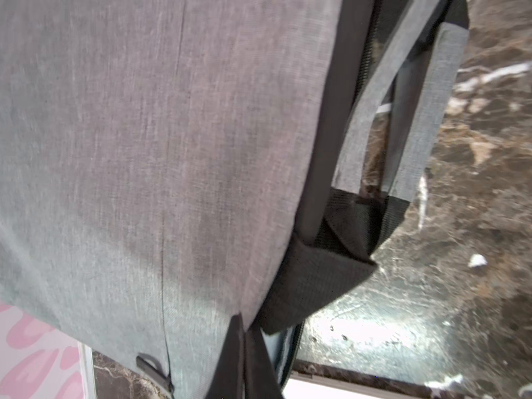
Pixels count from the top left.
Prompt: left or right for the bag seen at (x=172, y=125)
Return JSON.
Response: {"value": "left"}

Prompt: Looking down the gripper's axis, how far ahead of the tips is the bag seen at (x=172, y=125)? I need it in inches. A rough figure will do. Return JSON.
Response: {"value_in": 2}

